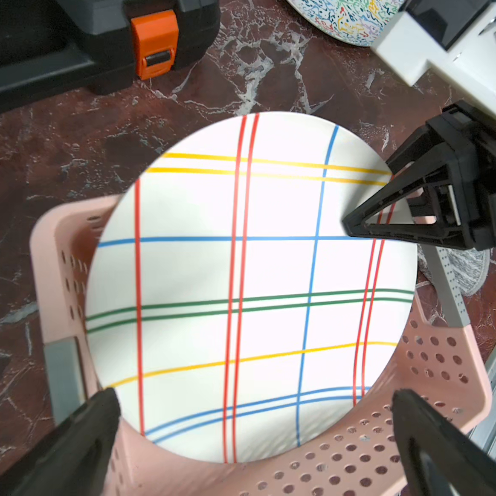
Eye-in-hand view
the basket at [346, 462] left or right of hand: right
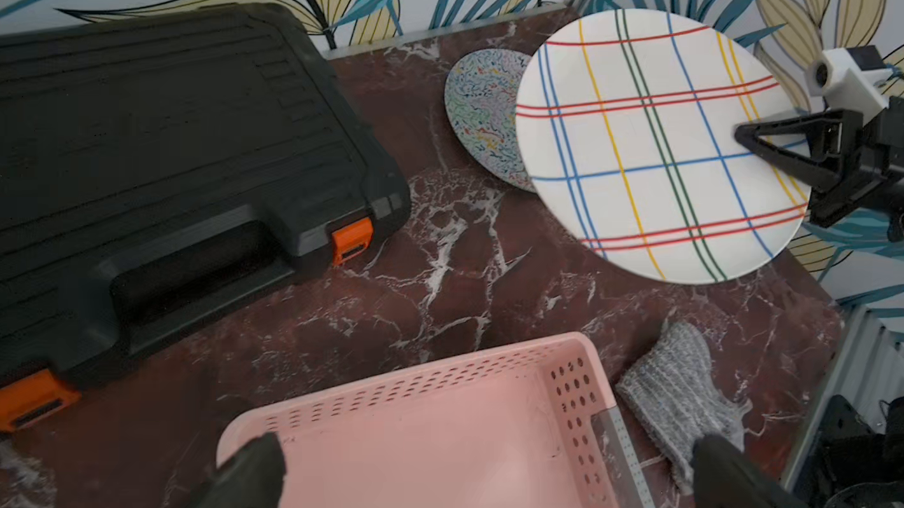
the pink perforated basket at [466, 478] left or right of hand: left
